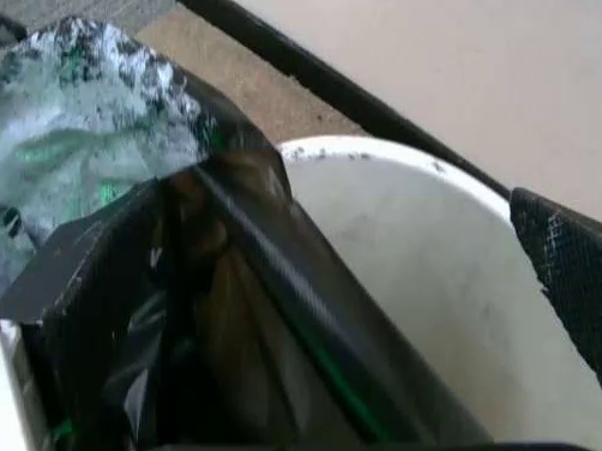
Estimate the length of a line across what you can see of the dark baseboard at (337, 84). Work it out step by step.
Actual size ≈ 5.0 cm
Opposite edges: (326, 102), (344, 75)
Size in pixels = √((344 - 326)² + (102 - 75)²) = 32 px
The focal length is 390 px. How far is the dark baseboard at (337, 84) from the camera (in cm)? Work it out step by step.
Distance from the camera = focal length · actual size / size in pixels = 390 · 5.0 / 32 = 60.9 cm
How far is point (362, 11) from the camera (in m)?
0.543
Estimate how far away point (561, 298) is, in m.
0.095
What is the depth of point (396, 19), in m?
0.520
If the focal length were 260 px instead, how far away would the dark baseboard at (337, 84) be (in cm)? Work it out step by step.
Distance from the camera = focal length · actual size / size in pixels = 260 · 5.0 / 32 = 40.6 cm
